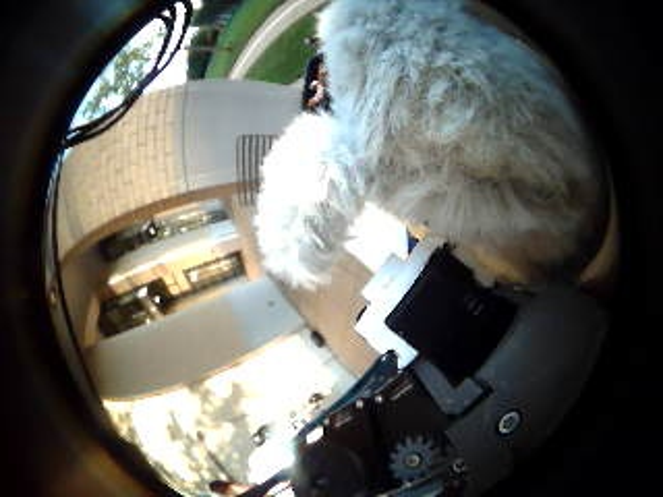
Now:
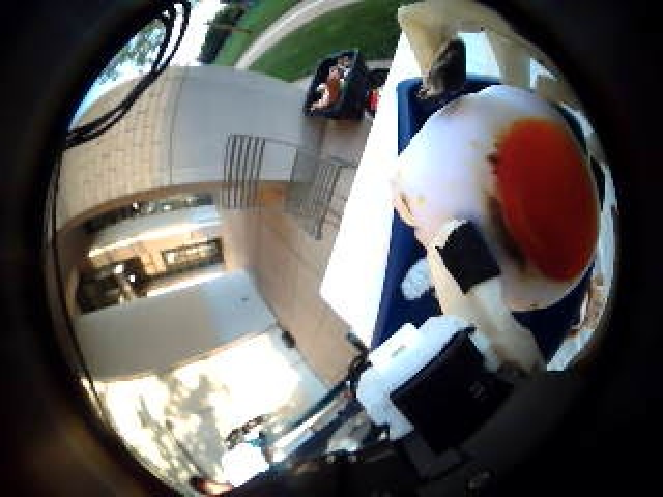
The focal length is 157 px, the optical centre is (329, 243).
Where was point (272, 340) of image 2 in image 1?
[302, 341]
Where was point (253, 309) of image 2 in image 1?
[280, 313]
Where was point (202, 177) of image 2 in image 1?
[217, 180]
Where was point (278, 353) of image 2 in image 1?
[309, 352]
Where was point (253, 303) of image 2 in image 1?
[280, 307]
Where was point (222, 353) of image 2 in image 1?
[253, 358]
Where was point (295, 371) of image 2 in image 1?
[327, 369]
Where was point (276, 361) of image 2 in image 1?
[308, 359]
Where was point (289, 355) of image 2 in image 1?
[319, 353]
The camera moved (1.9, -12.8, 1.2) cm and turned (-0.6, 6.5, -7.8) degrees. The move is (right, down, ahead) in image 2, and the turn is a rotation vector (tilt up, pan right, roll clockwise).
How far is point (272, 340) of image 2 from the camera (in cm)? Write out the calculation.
Same point in image 1: (302, 341)
Lens distortion: too large to triangulate
Estimated depth ≈ 276.2 cm
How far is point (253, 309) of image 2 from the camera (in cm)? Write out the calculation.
Same point in image 1: (280, 313)
Lens distortion: too large to triangulate
Estimated depth ≈ 320.2 cm
